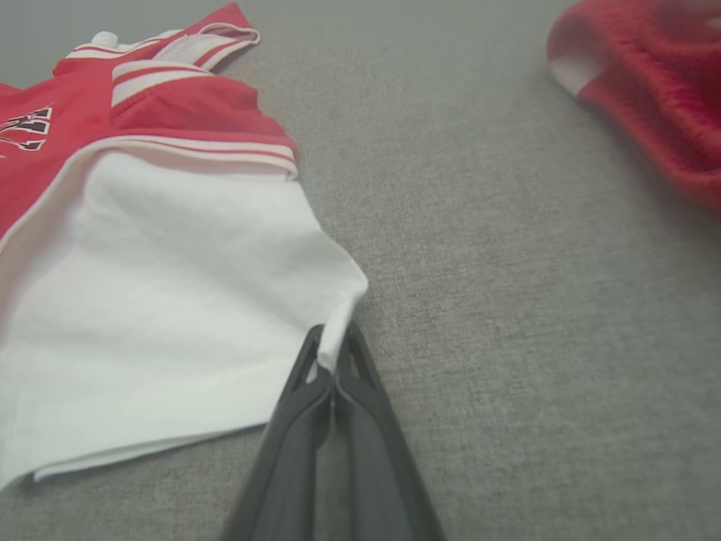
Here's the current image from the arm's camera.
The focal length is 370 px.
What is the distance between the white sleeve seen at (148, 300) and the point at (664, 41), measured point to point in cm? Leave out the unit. 18.0
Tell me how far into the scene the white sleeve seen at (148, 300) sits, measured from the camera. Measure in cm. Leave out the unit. 11.2
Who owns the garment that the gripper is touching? Can't tell from the photo
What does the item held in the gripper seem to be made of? Soft fabric
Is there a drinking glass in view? No, there is no drinking glass in view.
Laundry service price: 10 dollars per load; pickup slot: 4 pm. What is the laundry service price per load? The laundry service price is 10 dollars per load.
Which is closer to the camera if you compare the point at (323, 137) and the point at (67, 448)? point at (67, 448)
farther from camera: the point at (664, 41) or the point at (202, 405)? point at (664, 41)
